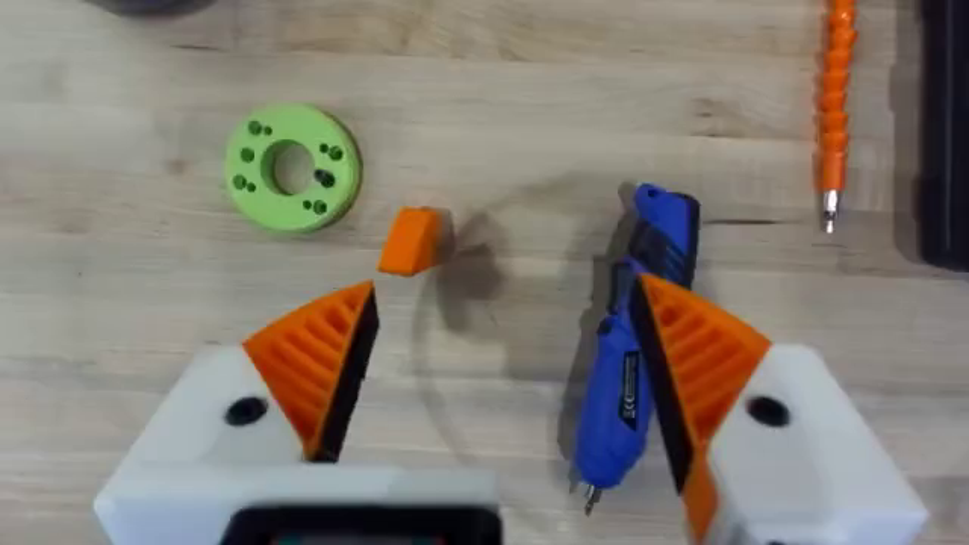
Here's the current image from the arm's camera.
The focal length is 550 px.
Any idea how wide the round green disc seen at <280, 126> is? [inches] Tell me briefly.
The round green disc seen at <280, 126>: about 3.5 in.
